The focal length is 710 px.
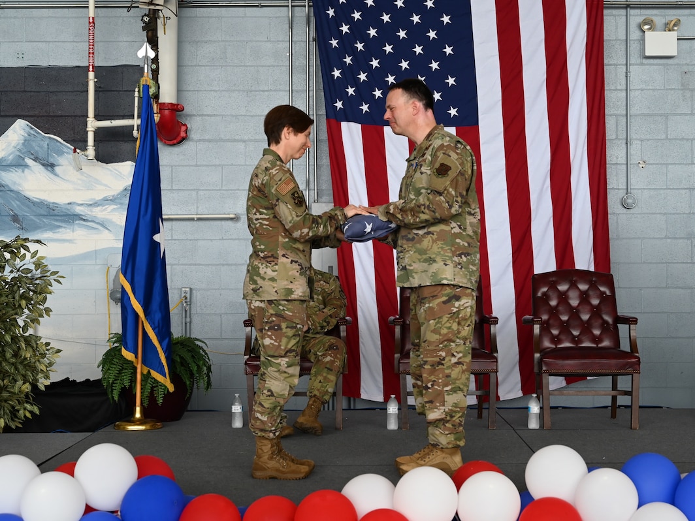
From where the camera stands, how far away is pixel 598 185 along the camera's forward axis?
513cm

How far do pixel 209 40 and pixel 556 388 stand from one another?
12.0ft

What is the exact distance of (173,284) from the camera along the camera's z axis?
210 inches

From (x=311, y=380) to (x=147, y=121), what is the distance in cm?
188

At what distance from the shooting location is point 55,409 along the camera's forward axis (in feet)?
14.7

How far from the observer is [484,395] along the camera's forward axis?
4.48m

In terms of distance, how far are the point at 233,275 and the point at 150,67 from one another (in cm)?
162

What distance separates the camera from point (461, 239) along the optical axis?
3.00 meters

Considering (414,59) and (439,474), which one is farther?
(414,59)

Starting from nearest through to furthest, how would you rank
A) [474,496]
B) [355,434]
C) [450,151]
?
[474,496]
[450,151]
[355,434]

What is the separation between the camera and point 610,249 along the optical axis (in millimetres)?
5266

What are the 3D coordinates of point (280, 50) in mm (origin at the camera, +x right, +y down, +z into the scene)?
(-504, -1582, 5370)

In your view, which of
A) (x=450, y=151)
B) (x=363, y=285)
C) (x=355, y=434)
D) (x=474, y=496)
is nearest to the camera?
(x=474, y=496)

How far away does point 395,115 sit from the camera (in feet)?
10.1

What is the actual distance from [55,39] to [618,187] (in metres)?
4.38

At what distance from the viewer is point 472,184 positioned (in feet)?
9.97

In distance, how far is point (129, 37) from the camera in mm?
5375

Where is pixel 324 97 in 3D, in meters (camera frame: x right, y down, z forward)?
(-0.17, -1.20, 5.23)

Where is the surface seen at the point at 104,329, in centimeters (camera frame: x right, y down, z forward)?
(-180, 51, 531)

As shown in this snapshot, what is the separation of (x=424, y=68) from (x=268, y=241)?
256 centimetres

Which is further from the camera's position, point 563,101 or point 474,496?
point 563,101

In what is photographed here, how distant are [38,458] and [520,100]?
151 inches

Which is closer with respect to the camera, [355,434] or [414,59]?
[355,434]
